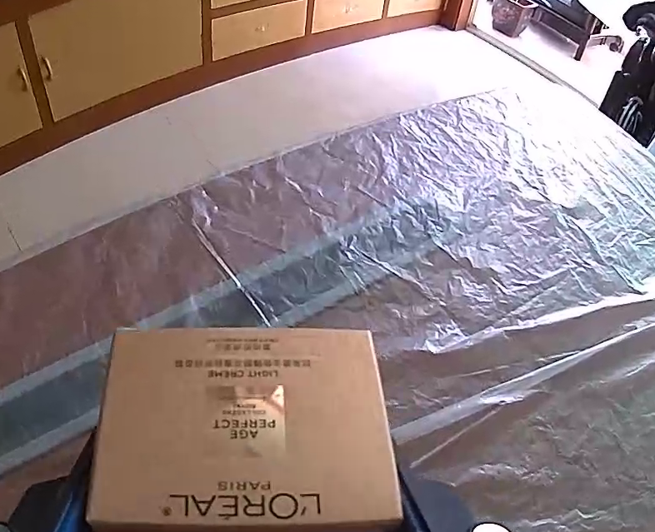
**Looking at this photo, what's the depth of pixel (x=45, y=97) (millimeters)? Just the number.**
1265

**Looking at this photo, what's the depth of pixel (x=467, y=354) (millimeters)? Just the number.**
181

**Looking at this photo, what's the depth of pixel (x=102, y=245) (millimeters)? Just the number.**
185

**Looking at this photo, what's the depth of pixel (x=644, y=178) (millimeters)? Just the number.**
297

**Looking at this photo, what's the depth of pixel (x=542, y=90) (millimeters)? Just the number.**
344

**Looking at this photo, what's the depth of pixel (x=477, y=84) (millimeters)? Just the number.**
2037

